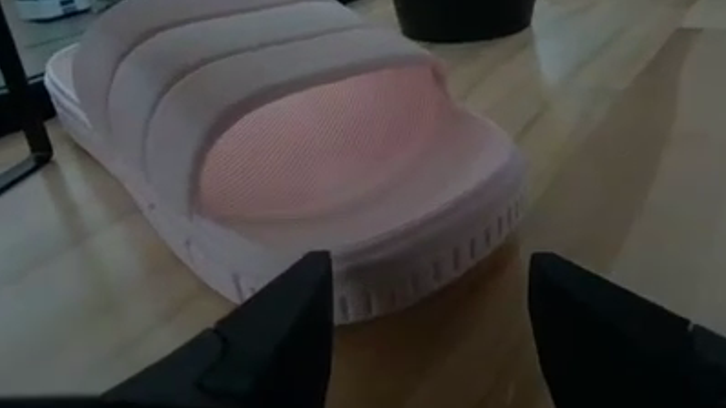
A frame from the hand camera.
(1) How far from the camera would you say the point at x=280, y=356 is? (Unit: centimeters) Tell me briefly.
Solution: About 7.0 cm.
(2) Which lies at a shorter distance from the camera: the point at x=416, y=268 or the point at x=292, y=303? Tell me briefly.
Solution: The point at x=292, y=303, it seems.
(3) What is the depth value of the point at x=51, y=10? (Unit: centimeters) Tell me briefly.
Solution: Close to 522.8 cm.
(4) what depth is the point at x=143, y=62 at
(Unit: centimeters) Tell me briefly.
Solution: 16.1 cm from the camera.
